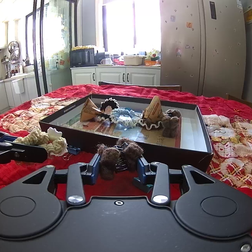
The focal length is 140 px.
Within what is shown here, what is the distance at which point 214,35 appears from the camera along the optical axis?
3.181ft

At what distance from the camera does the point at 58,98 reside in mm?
537

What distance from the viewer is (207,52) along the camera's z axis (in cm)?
107.6

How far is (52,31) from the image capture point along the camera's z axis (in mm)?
1626

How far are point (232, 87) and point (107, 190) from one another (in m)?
1.514

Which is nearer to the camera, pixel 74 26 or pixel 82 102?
pixel 82 102

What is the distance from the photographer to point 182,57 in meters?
1.186

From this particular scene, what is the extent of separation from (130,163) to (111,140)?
8.7 centimetres

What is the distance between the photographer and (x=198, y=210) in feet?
0.151

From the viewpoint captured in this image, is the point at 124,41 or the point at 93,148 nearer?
the point at 93,148

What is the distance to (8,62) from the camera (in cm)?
256.4

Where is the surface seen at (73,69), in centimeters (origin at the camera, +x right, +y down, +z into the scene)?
(-81.2, -87.5, 201.1)

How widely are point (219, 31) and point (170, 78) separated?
2.412ft

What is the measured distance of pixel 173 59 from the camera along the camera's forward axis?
1.223m

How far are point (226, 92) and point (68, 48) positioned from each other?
232.7 centimetres

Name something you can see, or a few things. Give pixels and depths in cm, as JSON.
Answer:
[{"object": "small blue clip", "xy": [74, 149], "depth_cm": 24.0}, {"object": "black shallow box", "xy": [187, 153], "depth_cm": 17.8}, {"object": "cream crocheted scrunchie", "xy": [42, 138], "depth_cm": 14.9}, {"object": "brown fuzzy hair clip", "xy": [119, 153], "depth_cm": 13.0}]

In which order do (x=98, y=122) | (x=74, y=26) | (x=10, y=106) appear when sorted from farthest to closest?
(x=10, y=106)
(x=74, y=26)
(x=98, y=122)

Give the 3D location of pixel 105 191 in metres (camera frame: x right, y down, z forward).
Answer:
(-0.026, 0.085, 0.171)
